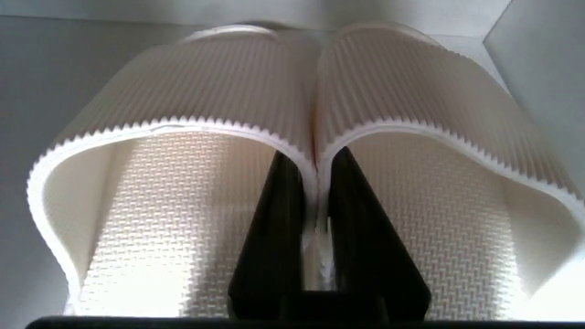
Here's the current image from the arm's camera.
What's the depth of the surface at 357,15 in this frame in cm? Don't use digits.
Answer:
Twenty-three centimetres.
Depth of the surface at 293,14 from the viewer in cm? Don't use digits.
Answer:
Twenty-three centimetres.
What distance separates the surface at 281,15 from the camera in cm? Don't use digits.
Answer:
Twenty-three centimetres.
Work out how far the surface at 281,15 is from the surface at 293,14. (Unit: cm) Don't use digits.
Answer:
One centimetre.
